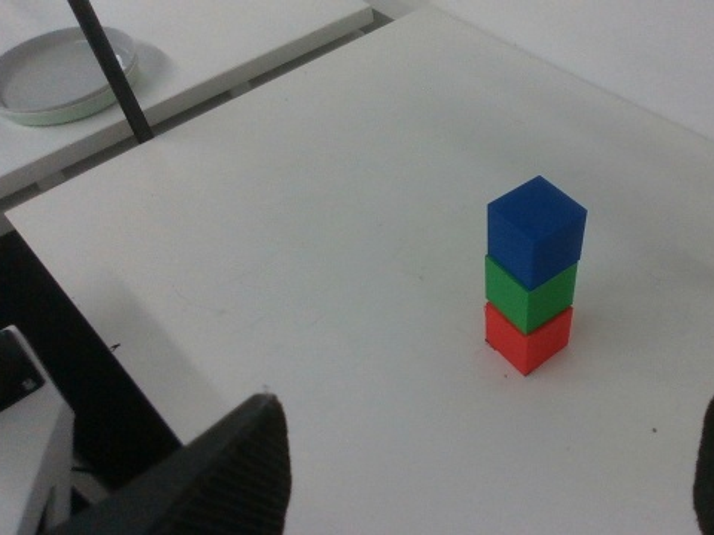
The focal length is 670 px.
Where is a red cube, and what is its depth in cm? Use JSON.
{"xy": [524, 349], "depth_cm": 52.6}
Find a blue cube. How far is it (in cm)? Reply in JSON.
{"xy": [534, 216], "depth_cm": 45.4}
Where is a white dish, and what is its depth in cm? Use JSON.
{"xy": [45, 88], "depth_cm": 82.6}
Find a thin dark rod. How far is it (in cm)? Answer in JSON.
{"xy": [104, 51], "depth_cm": 66.8}
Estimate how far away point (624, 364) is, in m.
0.555
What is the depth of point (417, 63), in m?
0.857
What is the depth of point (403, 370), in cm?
55.9
